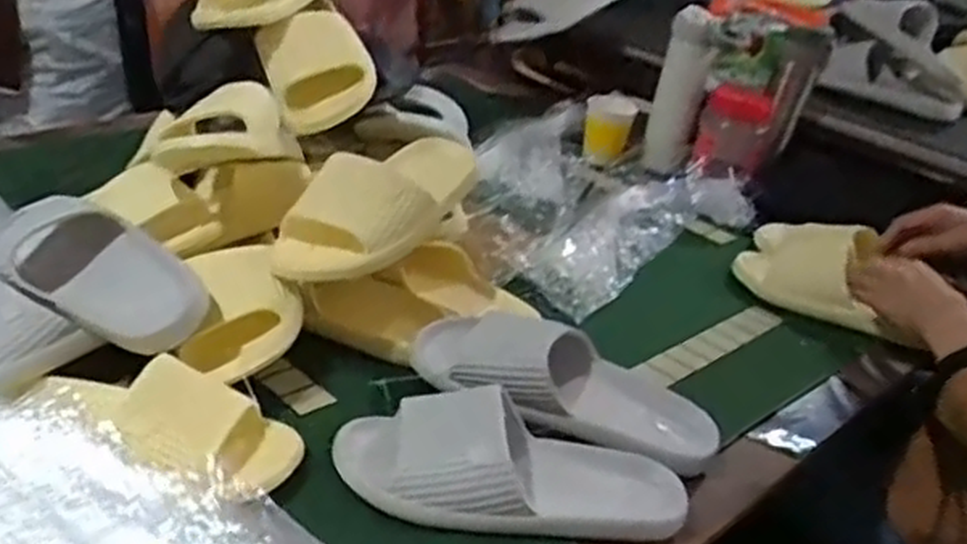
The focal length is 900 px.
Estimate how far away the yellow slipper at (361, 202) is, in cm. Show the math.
Edges: (279, 224), (468, 193)
Physical size across the line of sight: about 17.6 cm
Size in pixels = sqrt((468 - 279)^2 + (224 - 193)^2) = 192 px
Depth = focal length * physical size / size in pixels = 900 * 17.6 / 192 = 82.5 cm
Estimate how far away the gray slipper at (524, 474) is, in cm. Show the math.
Edges: (332, 459), (683, 483)
Physical size across the line of sight: about 26.6 cm
Size in pixels = sqrt((683 - 332)^2 + (483 - 459)^2) = 352 px
Depth = focal length * physical size / size in pixels = 900 * 26.6 / 352 = 68.0 cm
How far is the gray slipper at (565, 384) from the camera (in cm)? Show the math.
Edges: (418, 333), (720, 441)
Physical size across the line of sight: about 27.4 cm
Size in pixels = sqrt((720 - 418)^2 + (441 - 333)^2) = 321 px
Depth = focal length * physical size / size in pixels = 900 * 27.4 / 321 = 76.8 cm
